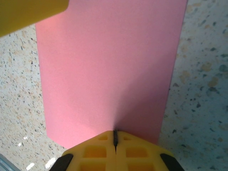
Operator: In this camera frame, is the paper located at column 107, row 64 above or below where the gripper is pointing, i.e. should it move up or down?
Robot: Up.
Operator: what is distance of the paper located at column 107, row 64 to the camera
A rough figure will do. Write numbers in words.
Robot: Eight centimetres.
